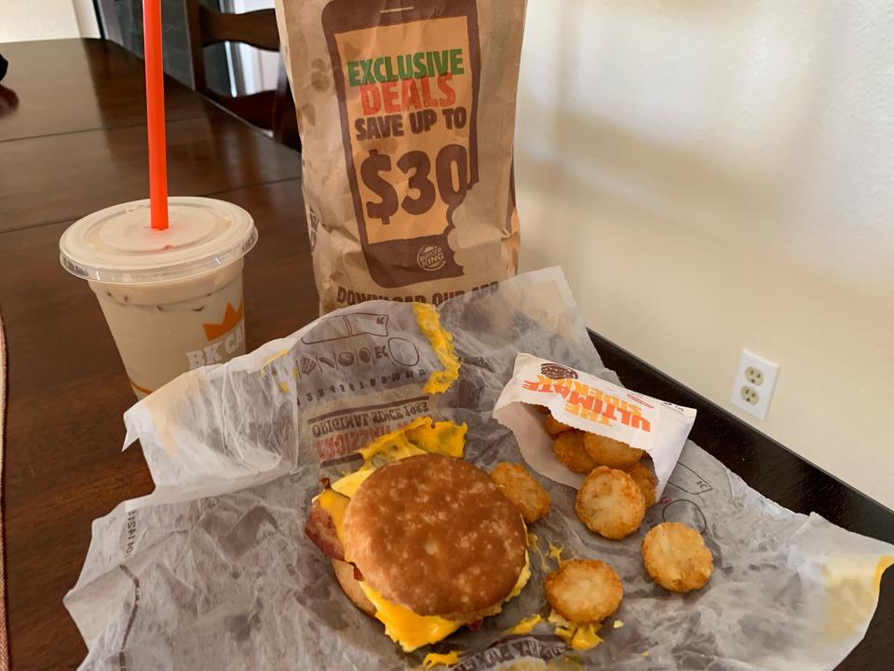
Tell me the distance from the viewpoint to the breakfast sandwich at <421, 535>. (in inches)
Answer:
Approximately 19in
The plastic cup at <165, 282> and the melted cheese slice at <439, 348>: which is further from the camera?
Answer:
The melted cheese slice
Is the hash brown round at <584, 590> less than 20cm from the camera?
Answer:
Nope
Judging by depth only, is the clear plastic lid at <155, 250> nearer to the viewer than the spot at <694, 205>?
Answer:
Yep
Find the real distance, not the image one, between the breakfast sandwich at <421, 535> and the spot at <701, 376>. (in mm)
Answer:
Approximately 343mm
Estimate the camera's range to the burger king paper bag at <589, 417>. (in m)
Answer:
Approximately 0.53m
